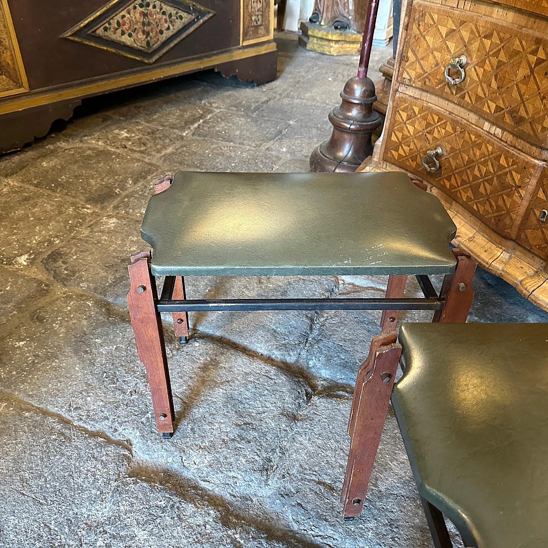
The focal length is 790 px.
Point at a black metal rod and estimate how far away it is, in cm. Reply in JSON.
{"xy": [303, 305], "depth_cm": 123.9}
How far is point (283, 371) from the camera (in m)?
1.55
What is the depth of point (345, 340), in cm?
162.8
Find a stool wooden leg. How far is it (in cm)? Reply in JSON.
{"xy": [150, 338], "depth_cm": 126.2}
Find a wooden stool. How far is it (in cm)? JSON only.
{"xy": [295, 248], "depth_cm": 119.5}
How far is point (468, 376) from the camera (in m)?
1.02
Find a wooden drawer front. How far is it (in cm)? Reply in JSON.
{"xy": [460, 162], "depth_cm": 163.4}
